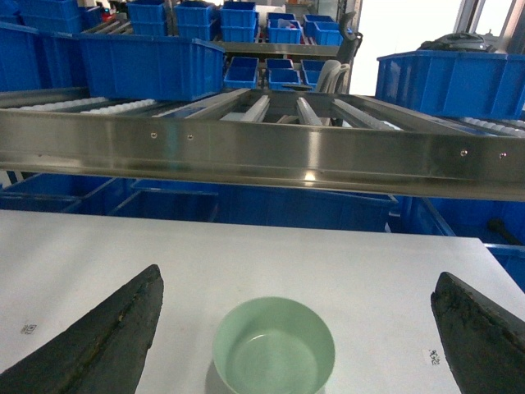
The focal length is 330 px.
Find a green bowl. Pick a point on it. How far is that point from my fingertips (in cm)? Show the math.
Where the fingertips would meet: at (296, 278), depth ≈ 10.1 cm
Green bowl: at (275, 347), depth ≈ 37.1 cm
Ahead = object depth − fingertip depth = 37.1 − 10.1 = 27.0 cm
Right of the fingertips ≈ 0.0 cm
Down from the fingertips ≈ 14.0 cm
Distance = √(ahead² + right² + down²) = √(27.0² + 0.0² + 14.0²) = 30.4 cm
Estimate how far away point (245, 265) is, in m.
0.494
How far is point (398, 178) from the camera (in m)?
0.521
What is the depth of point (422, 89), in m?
0.924
